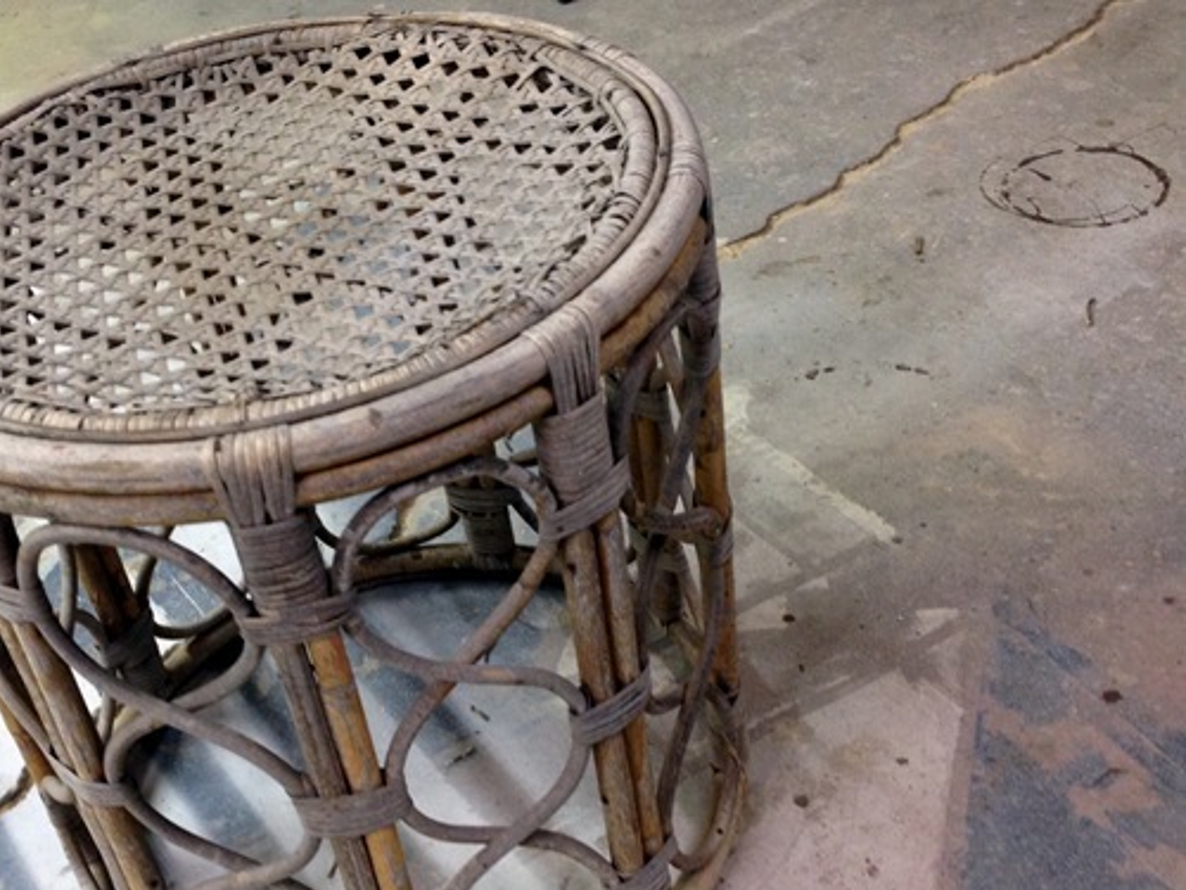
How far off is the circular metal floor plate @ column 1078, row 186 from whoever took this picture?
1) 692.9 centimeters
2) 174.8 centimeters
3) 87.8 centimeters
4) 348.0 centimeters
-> 2) 174.8 centimeters
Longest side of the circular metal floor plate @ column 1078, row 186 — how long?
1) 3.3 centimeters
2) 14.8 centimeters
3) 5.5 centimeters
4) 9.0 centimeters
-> 2) 14.8 centimeters
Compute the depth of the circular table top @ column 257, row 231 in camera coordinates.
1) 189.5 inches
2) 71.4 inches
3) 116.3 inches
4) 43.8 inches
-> 4) 43.8 inches
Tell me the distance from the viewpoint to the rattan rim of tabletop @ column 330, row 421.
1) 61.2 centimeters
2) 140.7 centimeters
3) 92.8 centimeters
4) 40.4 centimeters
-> 3) 92.8 centimeters
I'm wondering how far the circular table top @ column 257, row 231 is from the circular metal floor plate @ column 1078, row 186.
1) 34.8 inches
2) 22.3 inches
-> 1) 34.8 inches
